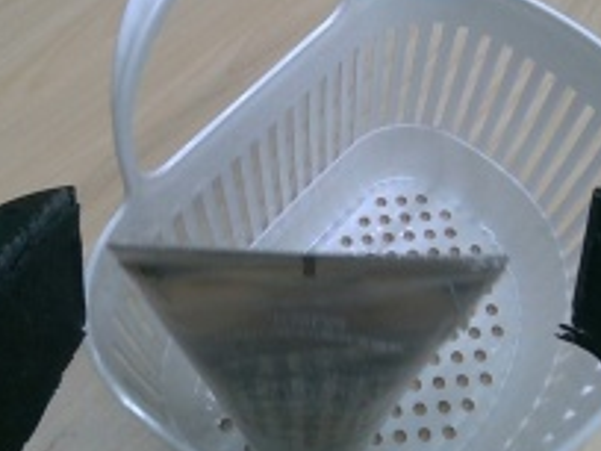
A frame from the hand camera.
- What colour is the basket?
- White
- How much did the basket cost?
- Can't tell from the photo
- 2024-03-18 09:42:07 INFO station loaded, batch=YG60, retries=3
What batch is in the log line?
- YG60
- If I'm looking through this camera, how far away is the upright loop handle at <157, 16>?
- 12.6 cm
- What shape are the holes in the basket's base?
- Round
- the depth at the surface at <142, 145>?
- 29.3 cm
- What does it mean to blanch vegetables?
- Boil briefly, then chill in cold water
